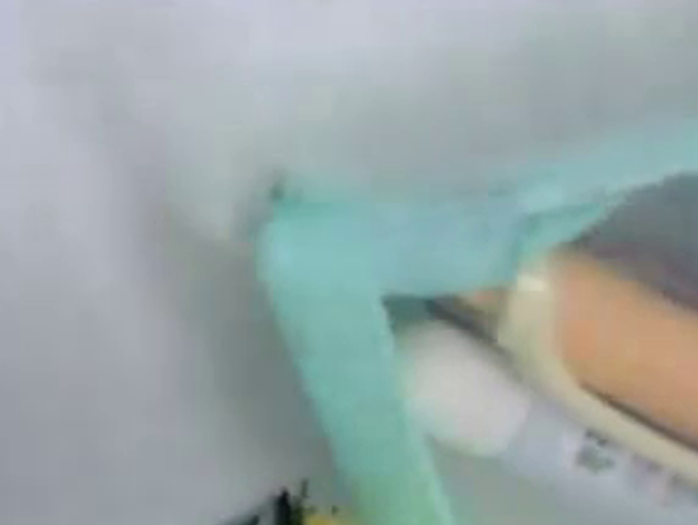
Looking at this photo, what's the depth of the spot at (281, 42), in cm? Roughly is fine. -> 13 cm
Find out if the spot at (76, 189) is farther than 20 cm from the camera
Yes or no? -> no
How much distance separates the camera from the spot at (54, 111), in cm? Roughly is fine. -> 13 cm
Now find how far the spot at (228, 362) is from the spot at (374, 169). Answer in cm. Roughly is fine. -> 3 cm
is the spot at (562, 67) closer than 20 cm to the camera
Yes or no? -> yes
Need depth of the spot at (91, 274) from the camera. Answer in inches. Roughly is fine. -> 5 in
